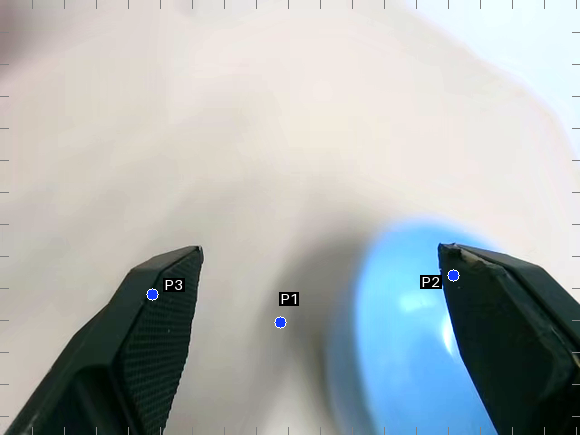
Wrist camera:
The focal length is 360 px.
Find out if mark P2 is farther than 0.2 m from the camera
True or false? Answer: False
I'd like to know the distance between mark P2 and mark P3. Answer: 0.073 m
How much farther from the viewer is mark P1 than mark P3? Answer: 0.105 m
